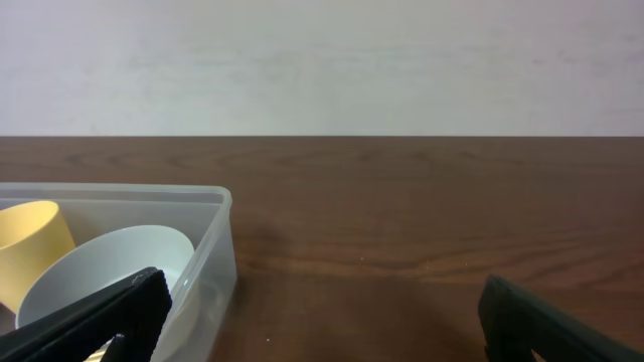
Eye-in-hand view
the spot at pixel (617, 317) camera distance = 270 mm.
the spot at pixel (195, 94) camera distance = 585 mm.
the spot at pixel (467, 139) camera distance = 575 mm.
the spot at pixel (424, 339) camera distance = 262 mm.
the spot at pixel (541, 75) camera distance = 515 mm.
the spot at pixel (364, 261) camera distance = 339 mm.
